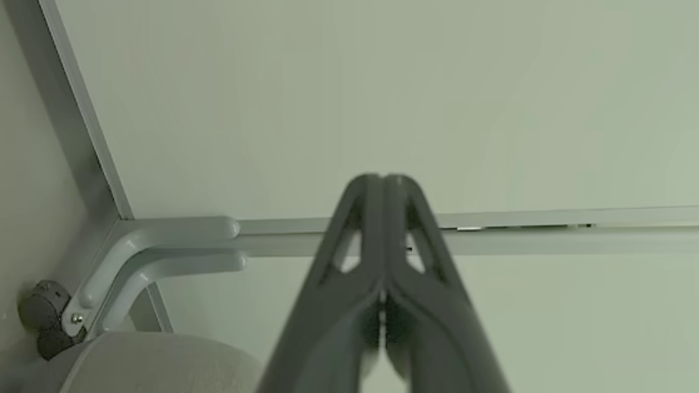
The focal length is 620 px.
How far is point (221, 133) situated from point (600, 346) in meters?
0.72

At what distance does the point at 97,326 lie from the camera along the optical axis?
2.880 feet

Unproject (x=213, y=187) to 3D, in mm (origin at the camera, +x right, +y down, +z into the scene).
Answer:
(-194, -15, 893)

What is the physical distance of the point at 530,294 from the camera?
980 millimetres

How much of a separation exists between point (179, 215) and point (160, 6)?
32.8 centimetres

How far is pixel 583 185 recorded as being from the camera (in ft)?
2.79

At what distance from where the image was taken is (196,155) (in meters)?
0.86

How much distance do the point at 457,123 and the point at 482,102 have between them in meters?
0.04

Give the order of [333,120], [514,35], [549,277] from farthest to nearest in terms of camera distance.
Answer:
[549,277]
[333,120]
[514,35]

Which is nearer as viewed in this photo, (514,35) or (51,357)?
(514,35)

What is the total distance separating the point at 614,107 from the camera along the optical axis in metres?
0.77

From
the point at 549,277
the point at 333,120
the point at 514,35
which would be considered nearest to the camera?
the point at 514,35

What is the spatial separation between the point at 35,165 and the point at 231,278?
1.104ft

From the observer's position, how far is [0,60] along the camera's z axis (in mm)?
760

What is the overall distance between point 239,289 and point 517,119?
1.705ft

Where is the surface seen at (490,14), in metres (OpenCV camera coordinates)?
(0.168, -0.216, 0.709)

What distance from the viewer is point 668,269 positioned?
3.054ft

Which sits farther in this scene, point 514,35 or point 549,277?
point 549,277

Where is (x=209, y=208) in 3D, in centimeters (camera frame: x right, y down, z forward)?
(-20.5, 1.6, 92.0)

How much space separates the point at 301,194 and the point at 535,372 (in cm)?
54.4

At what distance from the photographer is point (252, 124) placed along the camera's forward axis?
82.4 cm

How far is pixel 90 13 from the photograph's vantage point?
74.4 centimetres
